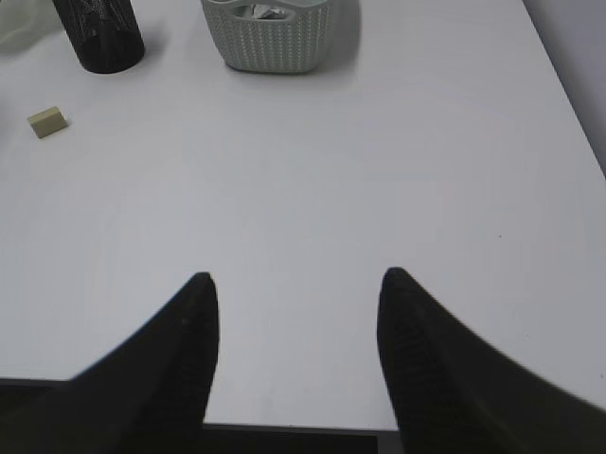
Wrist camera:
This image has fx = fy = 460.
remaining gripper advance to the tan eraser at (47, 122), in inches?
Approximately 14.6 in.
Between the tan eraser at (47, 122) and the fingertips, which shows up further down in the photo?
The fingertips.
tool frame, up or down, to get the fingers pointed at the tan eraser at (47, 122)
Down.
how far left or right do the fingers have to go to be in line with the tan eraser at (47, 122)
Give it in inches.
9.7 in left.
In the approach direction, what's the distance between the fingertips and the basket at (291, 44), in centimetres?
Approximately 42.1 cm.
